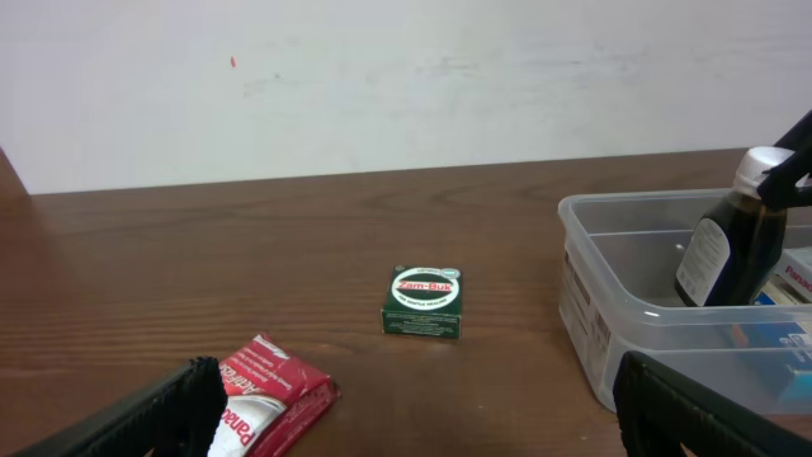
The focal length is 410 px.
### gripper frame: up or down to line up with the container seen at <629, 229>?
down

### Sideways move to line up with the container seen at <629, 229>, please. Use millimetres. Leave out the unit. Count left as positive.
-172

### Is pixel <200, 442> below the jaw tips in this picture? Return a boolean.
True

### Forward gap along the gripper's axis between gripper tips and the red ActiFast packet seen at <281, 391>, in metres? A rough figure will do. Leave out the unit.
0.11

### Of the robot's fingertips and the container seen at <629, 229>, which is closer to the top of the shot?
The container seen at <629, 229>

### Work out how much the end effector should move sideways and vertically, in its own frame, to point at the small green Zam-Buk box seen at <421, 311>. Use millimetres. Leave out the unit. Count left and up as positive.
(-10, -126)

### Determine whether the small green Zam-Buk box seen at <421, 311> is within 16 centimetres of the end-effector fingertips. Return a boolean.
False

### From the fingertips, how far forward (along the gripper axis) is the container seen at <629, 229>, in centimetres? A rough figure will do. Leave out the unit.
22

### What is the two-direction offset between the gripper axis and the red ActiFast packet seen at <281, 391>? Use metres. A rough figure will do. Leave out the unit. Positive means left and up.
(+0.08, -0.13)

